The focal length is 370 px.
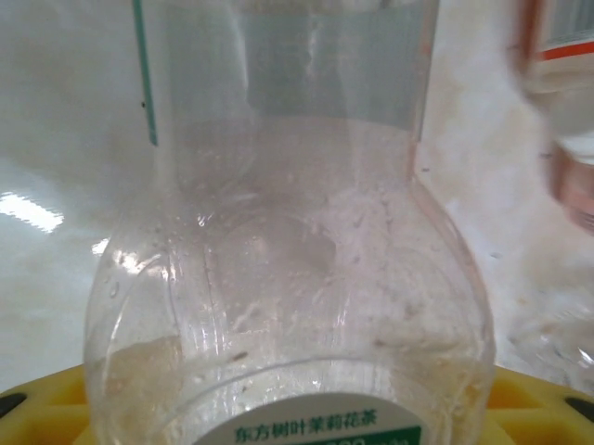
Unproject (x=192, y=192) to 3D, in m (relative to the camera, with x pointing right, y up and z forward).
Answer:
(-0.037, 0.012, 0.137)

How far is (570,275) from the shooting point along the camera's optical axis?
8.51 inches

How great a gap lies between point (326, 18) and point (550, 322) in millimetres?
223

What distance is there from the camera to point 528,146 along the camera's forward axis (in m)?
0.175

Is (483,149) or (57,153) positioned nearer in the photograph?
(57,153)

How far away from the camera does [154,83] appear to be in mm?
122

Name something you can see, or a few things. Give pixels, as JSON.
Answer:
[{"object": "clear bottle", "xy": [289, 307]}]

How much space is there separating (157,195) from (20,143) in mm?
44

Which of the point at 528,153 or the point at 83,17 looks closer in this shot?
the point at 83,17

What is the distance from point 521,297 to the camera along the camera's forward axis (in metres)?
0.210

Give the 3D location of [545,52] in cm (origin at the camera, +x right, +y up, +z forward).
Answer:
(9.1, 6.2, 12.9)

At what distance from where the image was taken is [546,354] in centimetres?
23.6

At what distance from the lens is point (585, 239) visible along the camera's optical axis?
209 millimetres

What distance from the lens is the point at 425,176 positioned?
16.4 centimetres

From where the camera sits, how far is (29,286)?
5.15 inches

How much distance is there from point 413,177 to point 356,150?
32 millimetres

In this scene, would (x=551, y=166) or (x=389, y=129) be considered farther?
(x=551, y=166)

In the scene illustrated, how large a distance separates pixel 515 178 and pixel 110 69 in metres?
0.182
